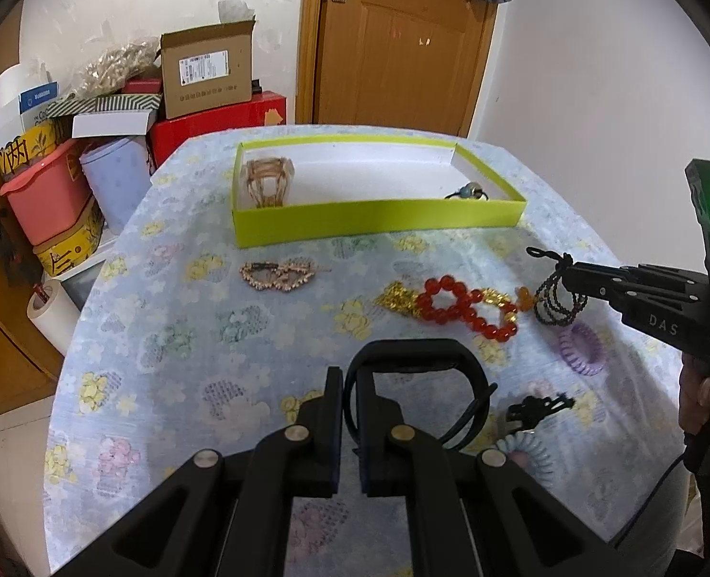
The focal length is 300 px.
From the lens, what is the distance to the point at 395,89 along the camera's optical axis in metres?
0.962

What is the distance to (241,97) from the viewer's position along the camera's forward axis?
63.8cm

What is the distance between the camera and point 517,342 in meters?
0.176

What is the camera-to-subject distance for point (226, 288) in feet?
0.591

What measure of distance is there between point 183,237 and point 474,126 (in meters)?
1.557

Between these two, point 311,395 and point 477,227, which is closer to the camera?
point 311,395

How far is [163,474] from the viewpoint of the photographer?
0.097 m

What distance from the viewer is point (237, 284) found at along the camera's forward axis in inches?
7.24

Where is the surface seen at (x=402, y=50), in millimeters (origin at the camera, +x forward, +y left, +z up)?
(835, -185, 902)

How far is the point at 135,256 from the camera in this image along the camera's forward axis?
19.2cm

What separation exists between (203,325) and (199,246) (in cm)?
7.8

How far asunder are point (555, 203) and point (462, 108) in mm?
1138

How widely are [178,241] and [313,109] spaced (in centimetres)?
91.2

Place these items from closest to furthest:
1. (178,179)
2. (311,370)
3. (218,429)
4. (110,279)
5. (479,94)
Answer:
(218,429) < (311,370) < (110,279) < (178,179) < (479,94)

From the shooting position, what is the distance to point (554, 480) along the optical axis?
0.362 feet

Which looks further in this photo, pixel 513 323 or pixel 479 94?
pixel 479 94

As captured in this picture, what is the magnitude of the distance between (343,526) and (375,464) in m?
0.065

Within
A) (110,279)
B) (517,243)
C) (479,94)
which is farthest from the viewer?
(479,94)

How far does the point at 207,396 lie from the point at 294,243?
128mm

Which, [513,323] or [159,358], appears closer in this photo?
[159,358]

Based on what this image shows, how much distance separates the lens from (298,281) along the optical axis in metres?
0.189

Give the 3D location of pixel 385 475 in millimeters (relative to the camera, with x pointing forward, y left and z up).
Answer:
(63, -8, -47)

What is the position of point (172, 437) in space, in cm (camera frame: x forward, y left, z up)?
(11.1, 9.0, -7.3)
